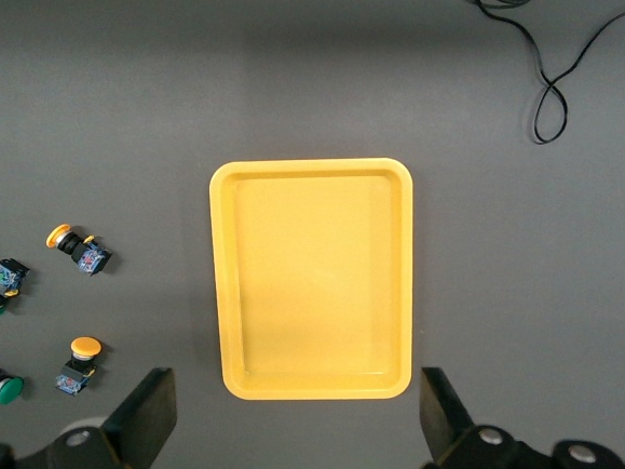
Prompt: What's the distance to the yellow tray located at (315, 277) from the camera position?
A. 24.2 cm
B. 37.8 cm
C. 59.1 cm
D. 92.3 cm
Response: C.

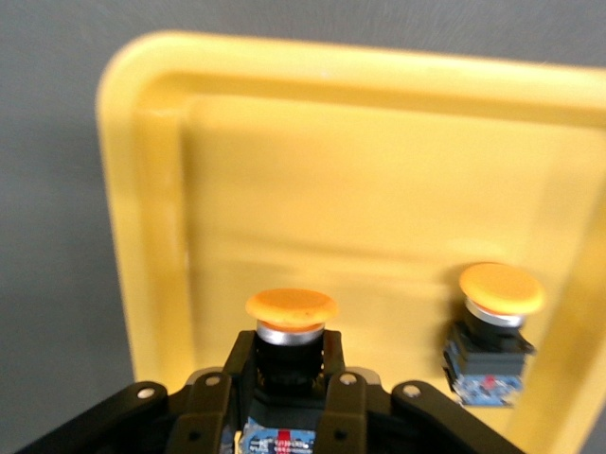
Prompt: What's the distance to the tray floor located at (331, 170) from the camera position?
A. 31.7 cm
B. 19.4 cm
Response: B.

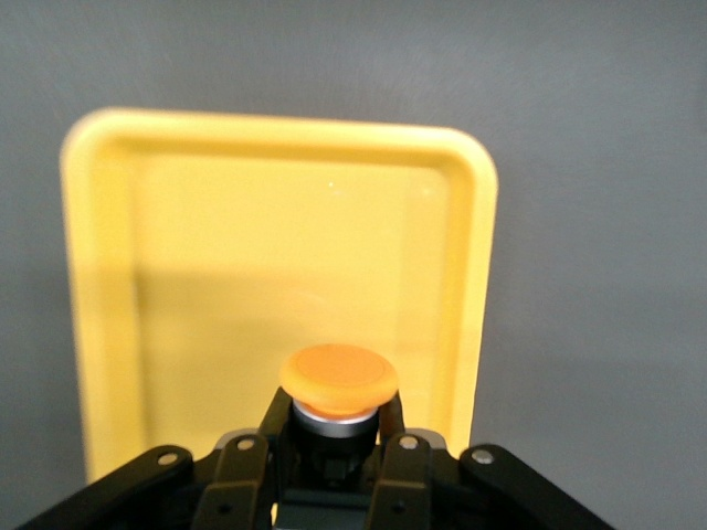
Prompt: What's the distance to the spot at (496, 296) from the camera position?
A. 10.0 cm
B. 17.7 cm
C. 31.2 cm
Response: C.

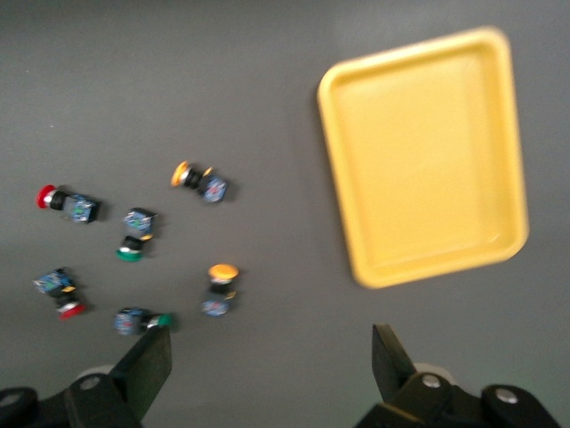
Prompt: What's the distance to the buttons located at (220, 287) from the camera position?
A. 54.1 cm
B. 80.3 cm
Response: A.

